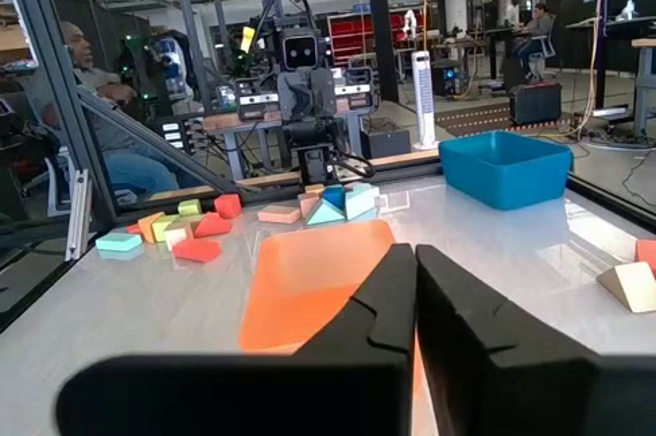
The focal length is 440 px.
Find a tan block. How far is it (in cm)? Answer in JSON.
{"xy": [627, 280], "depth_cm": 37.4}
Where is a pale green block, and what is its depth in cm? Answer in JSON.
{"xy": [117, 241], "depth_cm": 63.1}
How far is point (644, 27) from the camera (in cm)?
333.0
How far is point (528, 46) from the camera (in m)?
4.023
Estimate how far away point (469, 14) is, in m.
4.092
